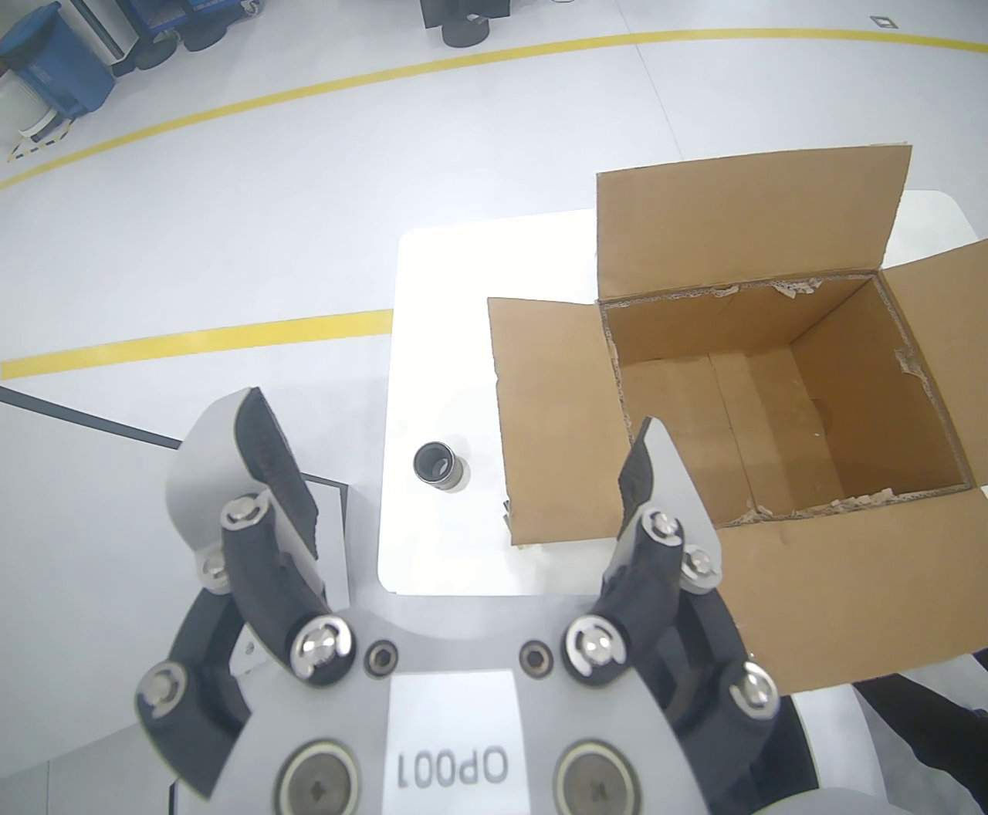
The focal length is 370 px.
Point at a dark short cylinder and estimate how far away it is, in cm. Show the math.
Pixel: (437, 465)
Endpoints: (423, 481), (452, 452)
Size in pixels = sqrt((452 - 423)^2 + (481 - 452)^2) = 41 px
Actual size: about 4.9 cm
Depth = focal length * actual size / size in pixels = 370 * 4.9 / 41 = 44.2 cm
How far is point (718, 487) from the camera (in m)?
0.45
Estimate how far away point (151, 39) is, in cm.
229.5
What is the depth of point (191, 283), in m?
1.49
